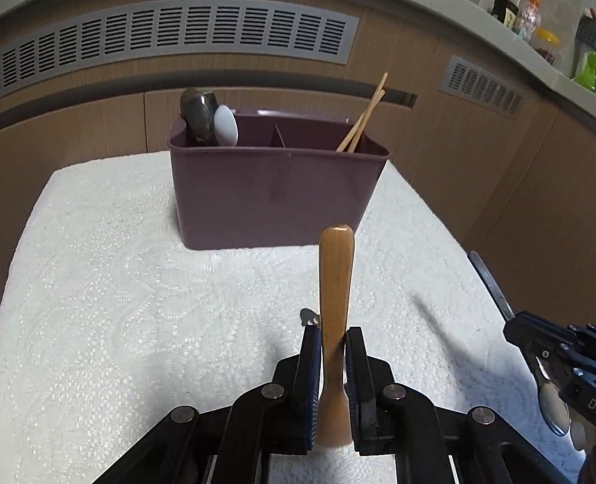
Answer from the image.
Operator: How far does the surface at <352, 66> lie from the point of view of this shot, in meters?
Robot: 0.384
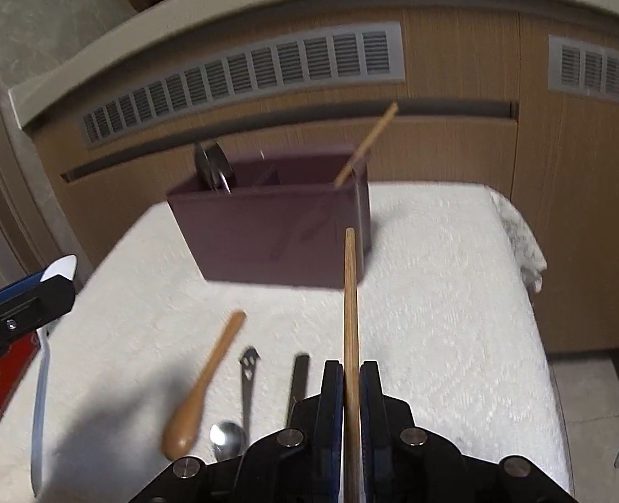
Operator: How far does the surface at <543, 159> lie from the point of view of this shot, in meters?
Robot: 0.381
